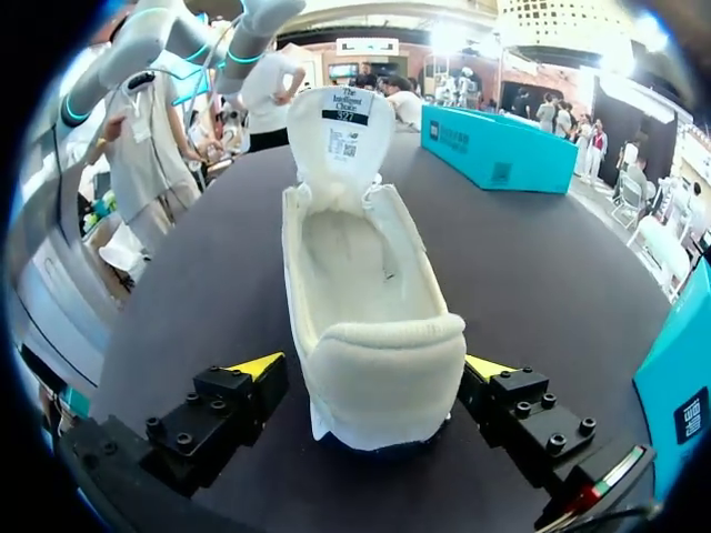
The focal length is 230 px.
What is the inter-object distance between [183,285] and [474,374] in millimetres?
330

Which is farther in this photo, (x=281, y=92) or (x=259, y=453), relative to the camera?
(x=281, y=92)

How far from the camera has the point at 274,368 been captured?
0.093 m

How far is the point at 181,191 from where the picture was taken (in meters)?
0.668

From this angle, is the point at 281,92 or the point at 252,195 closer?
the point at 252,195

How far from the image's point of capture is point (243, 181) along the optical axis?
1.618ft

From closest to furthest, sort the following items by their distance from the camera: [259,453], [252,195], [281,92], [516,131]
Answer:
1. [259,453]
2. [516,131]
3. [252,195]
4. [281,92]

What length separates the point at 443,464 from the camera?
0.364 ft

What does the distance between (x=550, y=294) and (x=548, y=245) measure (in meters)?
0.107

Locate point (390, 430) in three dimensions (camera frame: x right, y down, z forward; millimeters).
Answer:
(7, 55, 68)

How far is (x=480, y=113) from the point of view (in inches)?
23.09

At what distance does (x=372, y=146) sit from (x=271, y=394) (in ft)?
0.530

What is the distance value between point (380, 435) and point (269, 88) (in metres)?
1.667

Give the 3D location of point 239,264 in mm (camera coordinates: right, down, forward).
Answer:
(-166, -10, 261)

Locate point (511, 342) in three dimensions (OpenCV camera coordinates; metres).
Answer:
(0.124, 0.062, 0.174)

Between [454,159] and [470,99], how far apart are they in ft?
14.561

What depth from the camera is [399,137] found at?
0.747m

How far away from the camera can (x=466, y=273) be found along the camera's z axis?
23.8 centimetres

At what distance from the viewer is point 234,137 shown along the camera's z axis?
2982 mm

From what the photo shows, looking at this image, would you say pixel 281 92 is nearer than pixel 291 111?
No

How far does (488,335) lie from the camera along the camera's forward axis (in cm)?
18.2

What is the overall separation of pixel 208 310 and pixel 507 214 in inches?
17.45

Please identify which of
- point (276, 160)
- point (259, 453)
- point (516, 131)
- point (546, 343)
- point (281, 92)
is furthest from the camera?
point (281, 92)
